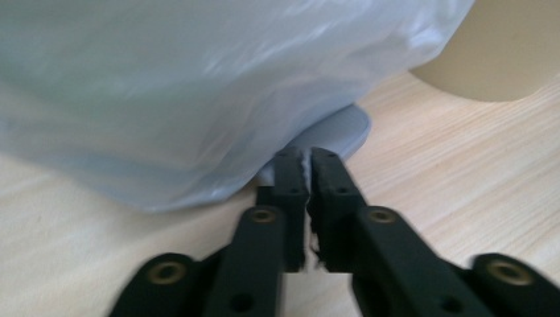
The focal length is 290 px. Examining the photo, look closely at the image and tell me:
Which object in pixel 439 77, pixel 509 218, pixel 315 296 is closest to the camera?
pixel 315 296

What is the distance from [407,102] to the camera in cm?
20.7

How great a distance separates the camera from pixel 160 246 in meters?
0.140

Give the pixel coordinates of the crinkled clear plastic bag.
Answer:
[198,85]

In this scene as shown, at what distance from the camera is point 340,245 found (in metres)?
0.079

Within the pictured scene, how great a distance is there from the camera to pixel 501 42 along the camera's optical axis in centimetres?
16.6

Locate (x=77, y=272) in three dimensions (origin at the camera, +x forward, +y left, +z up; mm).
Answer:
(130, 93, -53)

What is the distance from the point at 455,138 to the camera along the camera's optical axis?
19.1 centimetres

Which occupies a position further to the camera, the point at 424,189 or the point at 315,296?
the point at 424,189

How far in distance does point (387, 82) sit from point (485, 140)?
0.077m

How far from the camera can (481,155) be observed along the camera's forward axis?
0.185m

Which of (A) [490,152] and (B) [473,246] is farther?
(A) [490,152]

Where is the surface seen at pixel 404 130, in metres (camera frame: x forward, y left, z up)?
(0.192, -0.085, 0.019)

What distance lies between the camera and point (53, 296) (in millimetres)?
124

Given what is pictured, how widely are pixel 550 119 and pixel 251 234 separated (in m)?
0.255

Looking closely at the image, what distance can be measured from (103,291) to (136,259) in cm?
1.8

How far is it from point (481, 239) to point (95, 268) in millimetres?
197

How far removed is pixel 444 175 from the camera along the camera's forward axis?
0.174 m
